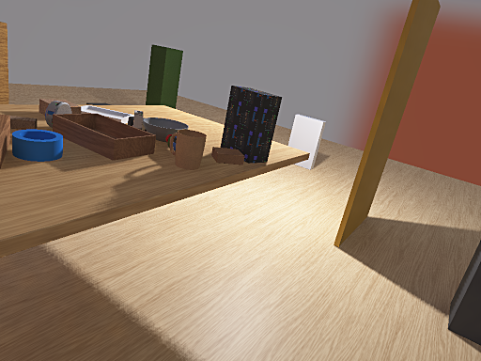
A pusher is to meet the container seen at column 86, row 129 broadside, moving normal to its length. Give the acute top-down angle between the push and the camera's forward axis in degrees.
32
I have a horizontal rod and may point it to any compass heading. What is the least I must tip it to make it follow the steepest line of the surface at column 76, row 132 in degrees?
90
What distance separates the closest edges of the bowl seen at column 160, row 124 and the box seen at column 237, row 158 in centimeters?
12.0
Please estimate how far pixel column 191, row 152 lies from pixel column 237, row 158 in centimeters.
19.4
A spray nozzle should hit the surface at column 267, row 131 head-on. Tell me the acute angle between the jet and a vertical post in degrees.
90
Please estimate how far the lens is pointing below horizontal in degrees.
19
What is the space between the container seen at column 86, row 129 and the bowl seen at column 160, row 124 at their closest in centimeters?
7.5
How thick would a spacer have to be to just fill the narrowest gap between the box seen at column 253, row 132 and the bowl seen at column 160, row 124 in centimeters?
12.0
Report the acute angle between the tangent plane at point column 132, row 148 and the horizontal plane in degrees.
90
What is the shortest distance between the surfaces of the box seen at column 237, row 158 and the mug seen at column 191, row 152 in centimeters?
7.7
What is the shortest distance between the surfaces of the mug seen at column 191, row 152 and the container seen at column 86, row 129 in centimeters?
5.3
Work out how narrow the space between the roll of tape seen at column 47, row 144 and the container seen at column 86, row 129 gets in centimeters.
8.0
